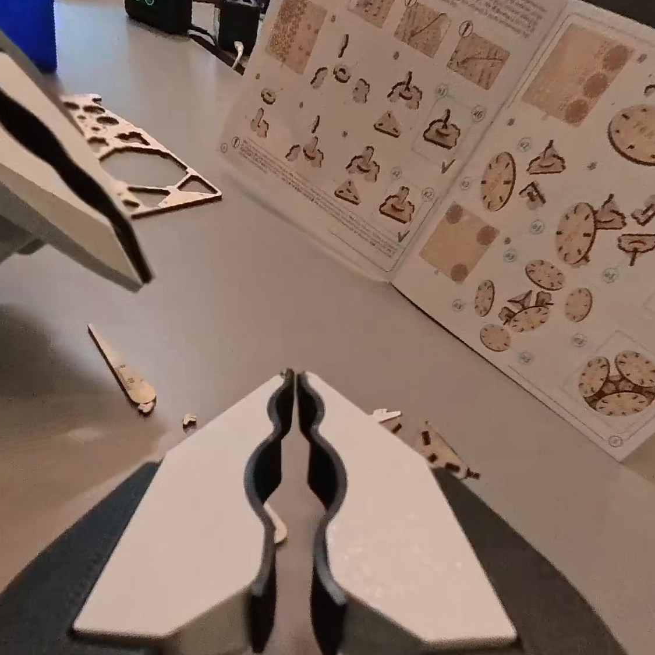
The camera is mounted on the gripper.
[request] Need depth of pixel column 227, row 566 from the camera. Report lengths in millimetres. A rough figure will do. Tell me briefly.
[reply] Estimated at 66mm.
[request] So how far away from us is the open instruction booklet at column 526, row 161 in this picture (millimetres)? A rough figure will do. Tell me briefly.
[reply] Maybe 298mm.
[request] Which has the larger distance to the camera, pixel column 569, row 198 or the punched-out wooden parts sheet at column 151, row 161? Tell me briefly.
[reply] The punched-out wooden parts sheet at column 151, row 161.
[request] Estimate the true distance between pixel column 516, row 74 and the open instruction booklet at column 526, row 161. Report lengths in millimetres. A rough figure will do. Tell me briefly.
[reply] approx 46mm
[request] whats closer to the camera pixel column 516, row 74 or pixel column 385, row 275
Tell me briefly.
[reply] Pixel column 516, row 74, it seems.
